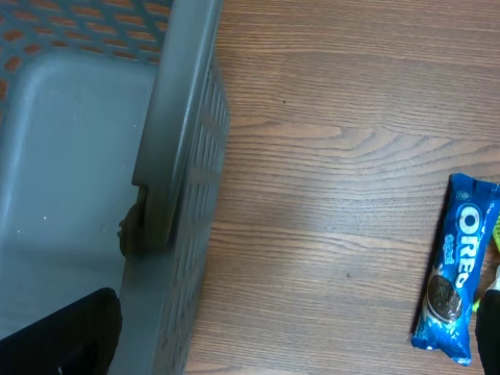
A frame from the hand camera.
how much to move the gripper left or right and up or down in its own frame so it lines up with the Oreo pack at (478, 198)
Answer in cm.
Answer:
right: 19.9 centimeters and down: 9.8 centimeters
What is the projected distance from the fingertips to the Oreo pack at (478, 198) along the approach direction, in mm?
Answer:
252 millimeters
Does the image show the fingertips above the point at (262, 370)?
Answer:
yes
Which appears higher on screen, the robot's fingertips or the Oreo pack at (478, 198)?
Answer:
the Oreo pack at (478, 198)
